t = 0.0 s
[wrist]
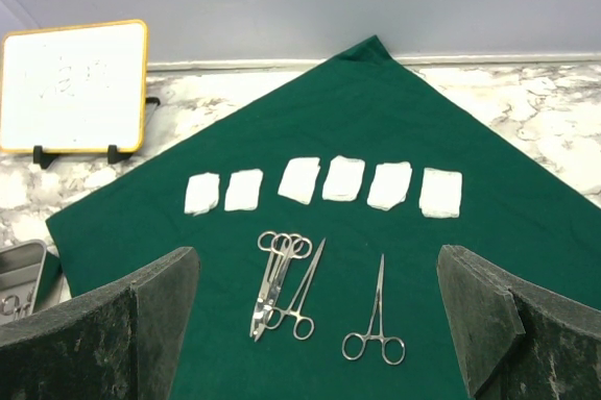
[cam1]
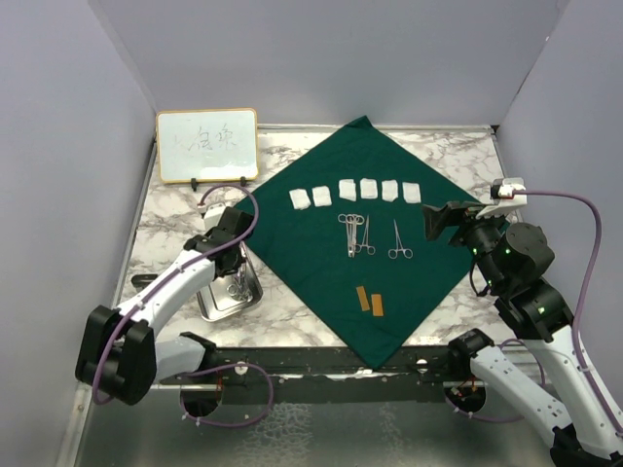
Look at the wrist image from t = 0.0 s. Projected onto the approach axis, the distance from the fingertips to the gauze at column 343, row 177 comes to 30 centimeters.
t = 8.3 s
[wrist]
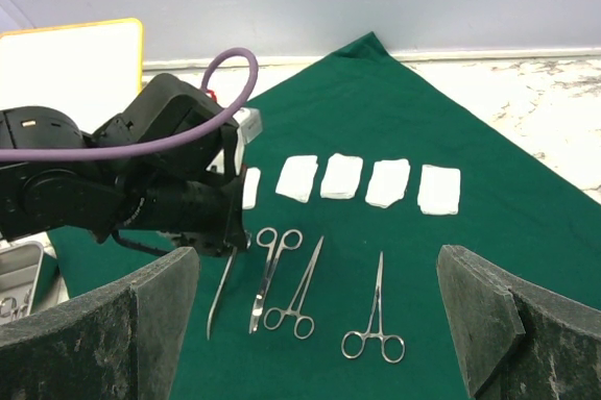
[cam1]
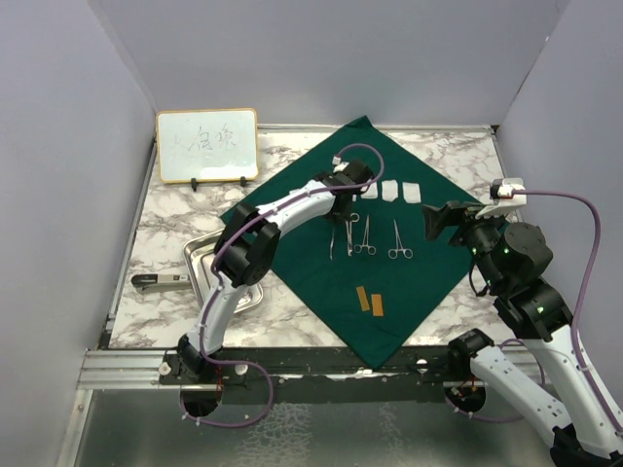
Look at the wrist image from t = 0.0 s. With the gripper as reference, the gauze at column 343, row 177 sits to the right.
